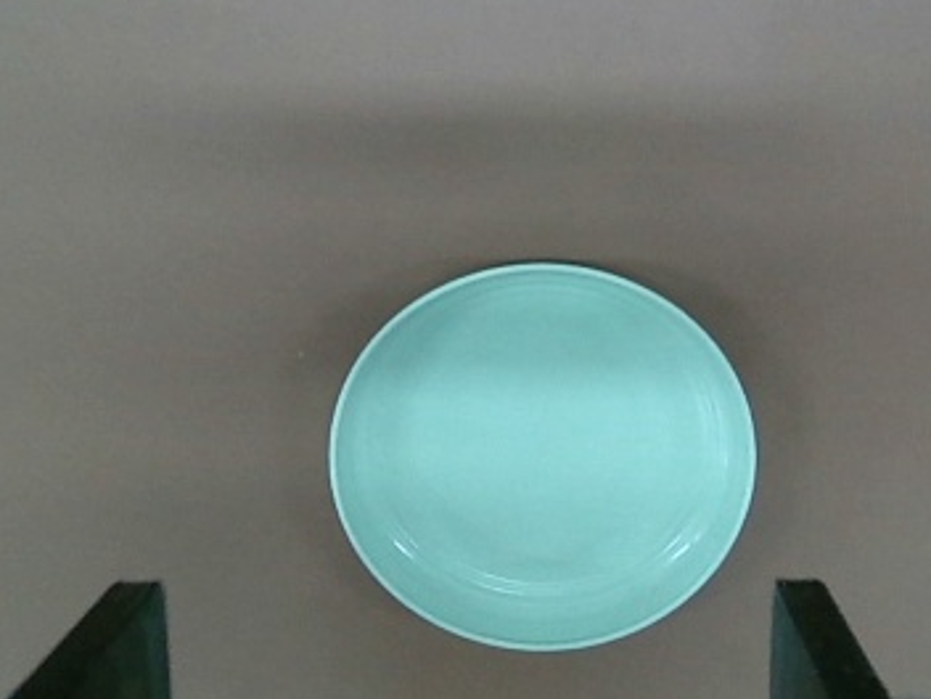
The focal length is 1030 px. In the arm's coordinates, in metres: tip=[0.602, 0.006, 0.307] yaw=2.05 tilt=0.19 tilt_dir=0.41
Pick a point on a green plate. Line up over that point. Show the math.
Green plate: at (543, 456)
Going straight down, the gripper lands at: (521, 164)
Gap right in the picture ≈ 0.007 m
Gap up in the picture ≈ -0.143 m
Picture right, in the arm's axes = (cos(yaw), sin(yaw)) = (cos(2.05), sin(2.05)) = (-0.461, 0.887)
Picture up, in the arm's axes = (-sin(yaw), cos(yaw)) = (-0.887, -0.461)
Move = gap right × picture right + gap up × picture up = 0.007 × (-0.461, 0.887) + (-0.143) × (-0.887, -0.461) = (0.124, 0.072) m
Target = tip + move = (0.602, 0.006) + (0.124, 0.072) = (0.726, 0.078) m
Length of the move = √(0.124² + 0.072²) = 0.143 m
Already lined up (within 0.02 m)? 0.143 ≥ 0.02, so no
